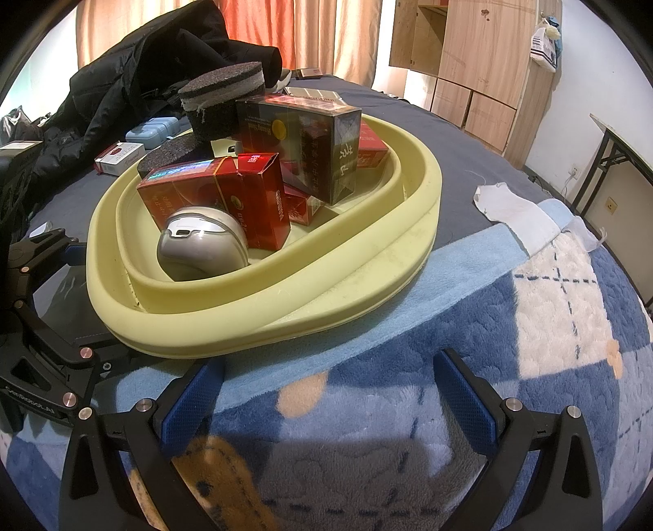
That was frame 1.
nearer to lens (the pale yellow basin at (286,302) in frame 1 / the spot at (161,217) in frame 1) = pale yellow basin at (286,302) in frame 1
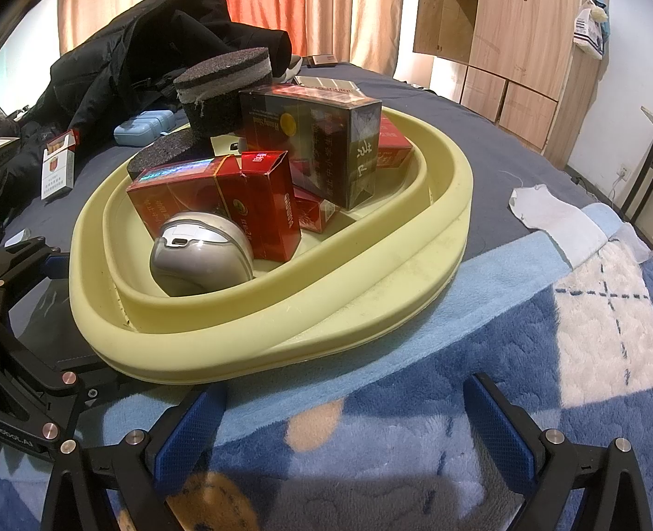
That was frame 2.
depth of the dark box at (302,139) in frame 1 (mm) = 118
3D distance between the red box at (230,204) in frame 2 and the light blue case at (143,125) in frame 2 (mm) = 286
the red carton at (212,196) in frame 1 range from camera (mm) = 113
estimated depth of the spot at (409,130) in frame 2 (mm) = 179
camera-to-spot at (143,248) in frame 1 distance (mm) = 134
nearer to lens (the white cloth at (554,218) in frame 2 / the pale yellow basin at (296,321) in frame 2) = pale yellow basin
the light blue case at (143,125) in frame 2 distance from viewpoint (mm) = 276
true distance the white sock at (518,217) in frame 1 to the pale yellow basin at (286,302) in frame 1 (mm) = 202
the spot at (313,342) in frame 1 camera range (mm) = 118
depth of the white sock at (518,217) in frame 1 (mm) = 168
